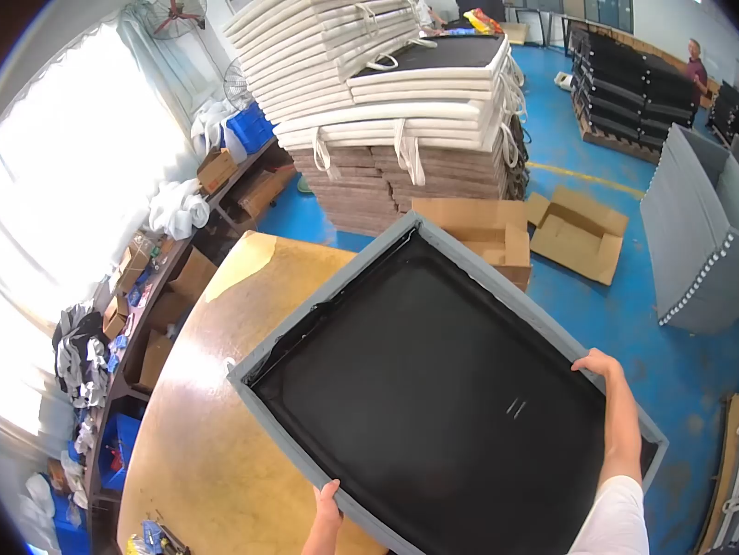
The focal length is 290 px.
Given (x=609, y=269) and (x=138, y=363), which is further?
(x=138, y=363)

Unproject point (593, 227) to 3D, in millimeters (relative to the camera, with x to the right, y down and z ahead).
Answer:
(1444, -346, 1414)

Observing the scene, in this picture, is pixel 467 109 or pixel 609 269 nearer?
pixel 467 109

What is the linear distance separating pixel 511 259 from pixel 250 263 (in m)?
1.040

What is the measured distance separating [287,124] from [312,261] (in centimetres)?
82.8

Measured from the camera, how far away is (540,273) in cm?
151.5

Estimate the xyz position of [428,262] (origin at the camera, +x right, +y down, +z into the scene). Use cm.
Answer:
(14.9, -3.8, 71.3)

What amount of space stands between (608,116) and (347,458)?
292.1 cm

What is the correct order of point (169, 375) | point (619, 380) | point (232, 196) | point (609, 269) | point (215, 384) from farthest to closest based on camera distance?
1. point (232, 196)
2. point (609, 269)
3. point (169, 375)
4. point (215, 384)
5. point (619, 380)

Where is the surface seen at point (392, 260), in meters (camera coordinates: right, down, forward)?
(0.057, -0.042, 0.713)

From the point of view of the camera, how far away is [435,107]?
2.895ft

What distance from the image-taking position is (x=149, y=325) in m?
1.722

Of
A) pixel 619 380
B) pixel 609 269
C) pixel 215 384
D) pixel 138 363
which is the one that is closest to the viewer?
pixel 619 380

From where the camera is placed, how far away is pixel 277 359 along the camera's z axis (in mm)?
606

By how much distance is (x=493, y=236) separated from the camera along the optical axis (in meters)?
1.236

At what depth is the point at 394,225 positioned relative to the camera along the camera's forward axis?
2.337ft

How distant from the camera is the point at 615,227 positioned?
131.9cm

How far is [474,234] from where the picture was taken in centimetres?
129.1

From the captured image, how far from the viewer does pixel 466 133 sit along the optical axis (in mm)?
922

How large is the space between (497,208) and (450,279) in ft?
2.352

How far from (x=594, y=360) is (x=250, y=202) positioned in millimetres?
2733

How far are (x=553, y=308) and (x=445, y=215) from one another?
0.830 m

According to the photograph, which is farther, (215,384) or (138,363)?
(138,363)
